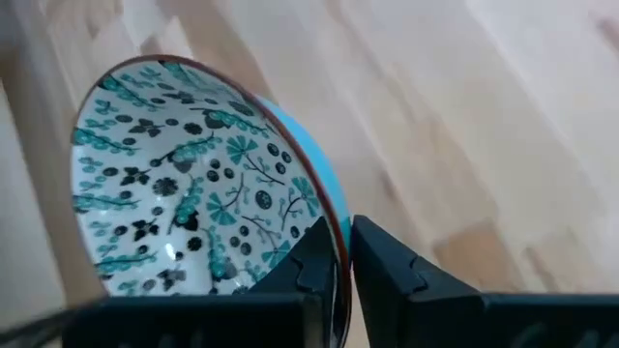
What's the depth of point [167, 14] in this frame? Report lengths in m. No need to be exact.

0.26 meters

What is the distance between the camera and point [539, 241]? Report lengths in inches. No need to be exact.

7 inches

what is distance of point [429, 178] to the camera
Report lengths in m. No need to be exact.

0.19 meters

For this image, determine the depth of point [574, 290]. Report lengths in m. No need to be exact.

0.16 meters

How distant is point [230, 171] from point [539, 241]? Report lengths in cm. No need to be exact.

17 centimeters

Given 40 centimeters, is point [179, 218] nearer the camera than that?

yes

